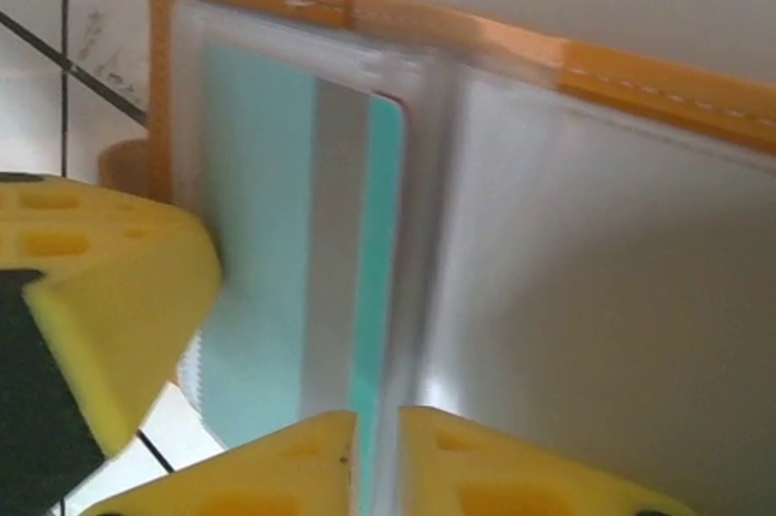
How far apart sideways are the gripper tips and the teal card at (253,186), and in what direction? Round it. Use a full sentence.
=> The lateral shift required before the jaws line up with the teal card at (253,186) is 2 centimetres to the left.
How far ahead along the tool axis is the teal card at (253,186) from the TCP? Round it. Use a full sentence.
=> Ignoring sideways offset, the teal card at (253,186) is ahead of the fingertips along the gripper's pointing direction by 5 centimetres.
